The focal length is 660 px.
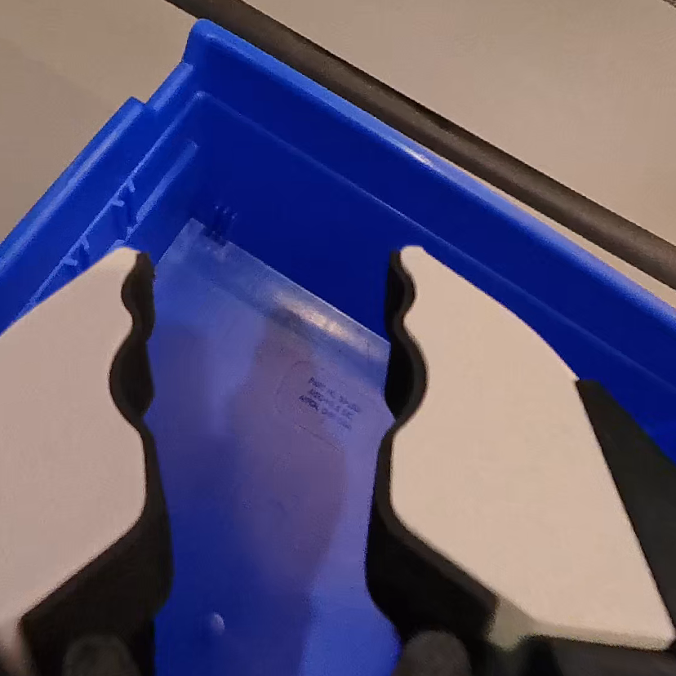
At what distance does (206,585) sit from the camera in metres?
0.239

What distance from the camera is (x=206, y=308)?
0.264m

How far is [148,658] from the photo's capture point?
8.80 inches

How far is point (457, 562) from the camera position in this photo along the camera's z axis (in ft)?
0.236

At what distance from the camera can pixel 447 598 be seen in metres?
0.071

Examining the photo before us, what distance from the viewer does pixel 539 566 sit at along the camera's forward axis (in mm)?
73

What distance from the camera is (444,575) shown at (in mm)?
71
